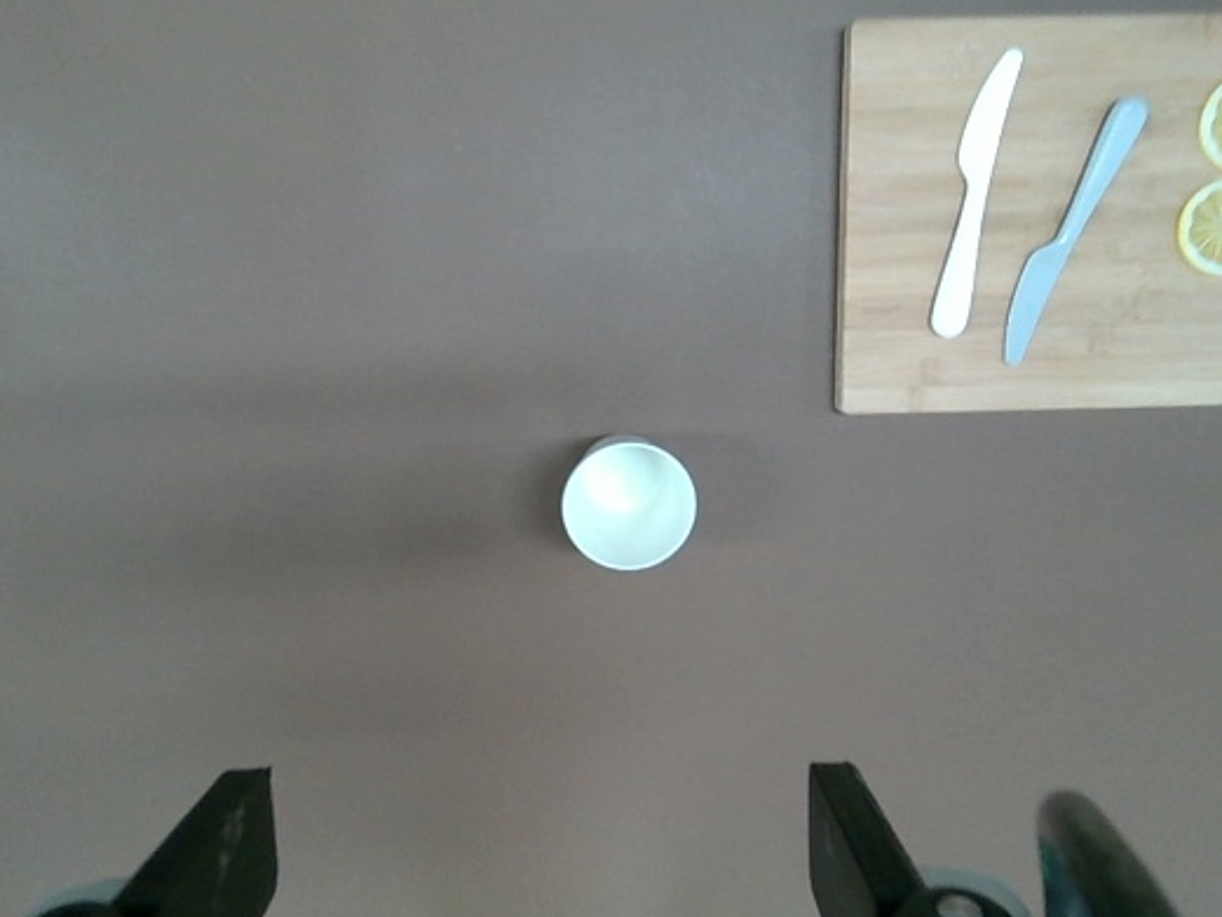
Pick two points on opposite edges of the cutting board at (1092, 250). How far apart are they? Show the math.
Physical size ≈ 24.2 cm
Opposite edges: (1088, 18), (1095, 407)
Size in the image = √((1095 - 1088)² + (407 - 18)²) = 389 px
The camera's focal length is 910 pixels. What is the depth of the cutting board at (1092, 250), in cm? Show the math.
Depth = focal length × physical size / size in the image = 910 × 24.2 / 389 = 56.6 cm
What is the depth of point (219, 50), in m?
0.55
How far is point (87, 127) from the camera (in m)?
0.55
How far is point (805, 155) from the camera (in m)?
0.57
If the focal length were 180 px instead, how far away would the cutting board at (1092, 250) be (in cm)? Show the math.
Depth = focal length × physical size / size in the image = 180 × 24.2 / 389 = 11.2 cm
